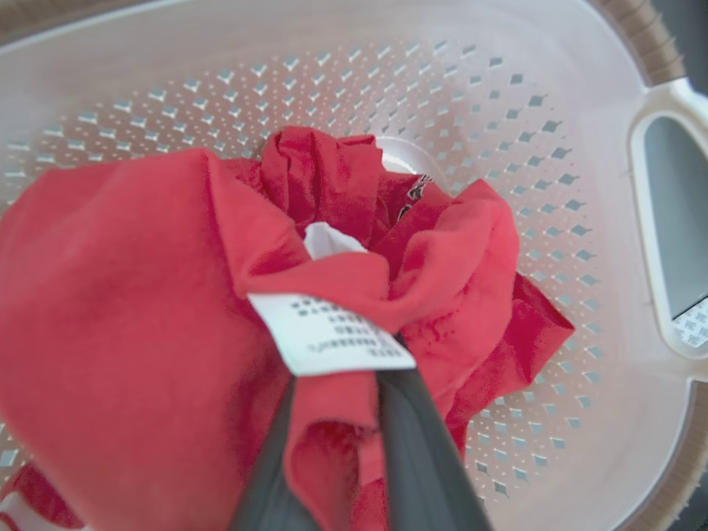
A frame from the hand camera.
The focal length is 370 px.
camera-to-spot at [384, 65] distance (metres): 0.178
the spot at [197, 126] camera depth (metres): 0.182
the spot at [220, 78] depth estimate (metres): 0.159
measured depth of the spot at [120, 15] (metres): 0.112
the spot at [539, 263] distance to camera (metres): 0.194
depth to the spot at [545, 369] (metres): 0.192
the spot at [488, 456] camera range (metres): 0.184
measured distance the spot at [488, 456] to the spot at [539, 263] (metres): 0.102
